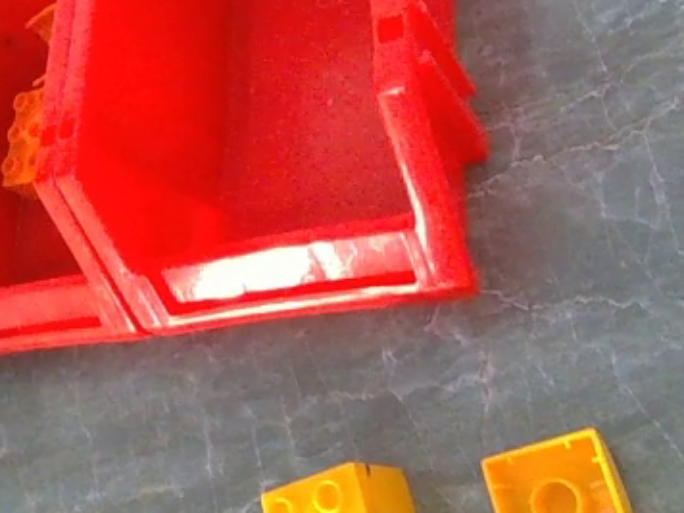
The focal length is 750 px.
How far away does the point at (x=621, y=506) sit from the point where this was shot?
I'd estimate 188mm.
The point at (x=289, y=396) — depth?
Its depth is about 266mm.
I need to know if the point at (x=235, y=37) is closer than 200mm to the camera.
no
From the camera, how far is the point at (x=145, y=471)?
The depth is 285mm.
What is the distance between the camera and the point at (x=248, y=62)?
The depth is 318mm.
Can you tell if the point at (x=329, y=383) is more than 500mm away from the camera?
no
